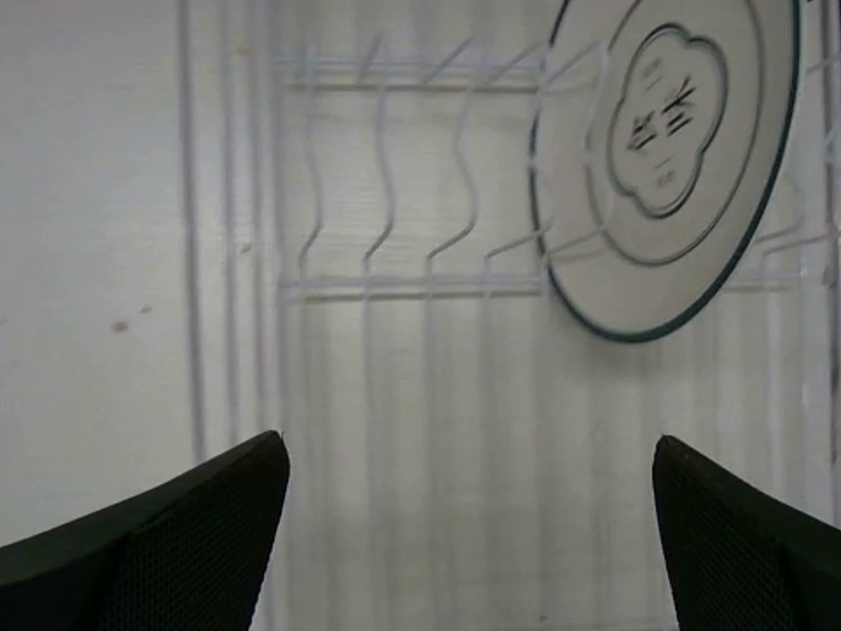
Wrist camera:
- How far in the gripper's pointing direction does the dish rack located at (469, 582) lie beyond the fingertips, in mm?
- 65mm
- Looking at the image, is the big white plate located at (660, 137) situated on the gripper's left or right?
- right
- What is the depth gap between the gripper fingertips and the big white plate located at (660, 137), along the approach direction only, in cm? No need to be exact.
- 16cm
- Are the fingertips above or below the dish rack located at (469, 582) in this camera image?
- above
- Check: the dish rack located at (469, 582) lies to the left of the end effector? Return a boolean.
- true
